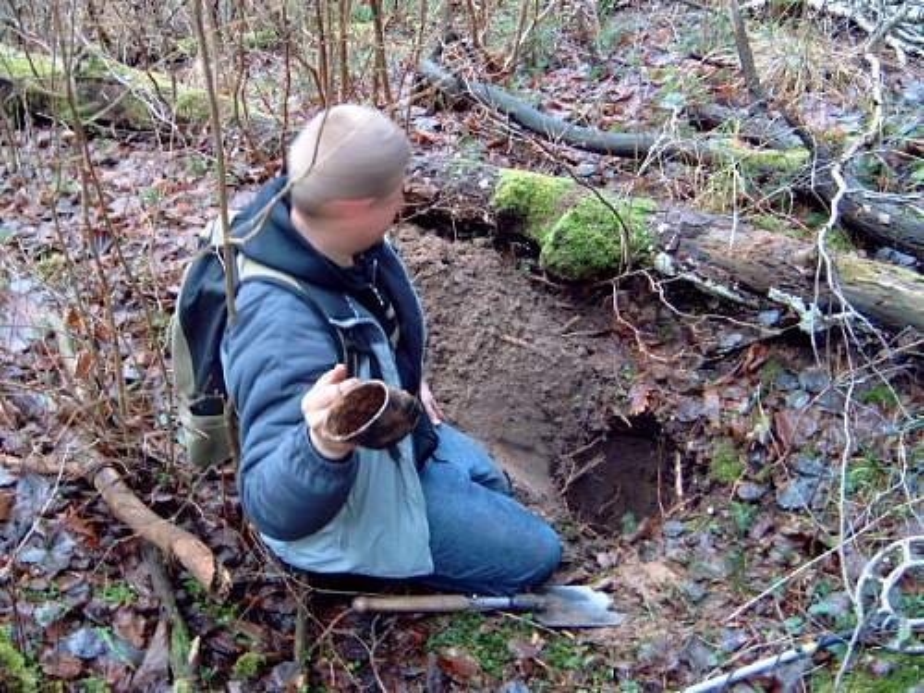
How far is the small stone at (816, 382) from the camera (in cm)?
384.2
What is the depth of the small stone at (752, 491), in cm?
362.4
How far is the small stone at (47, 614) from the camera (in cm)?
306.1
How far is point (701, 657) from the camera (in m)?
3.082
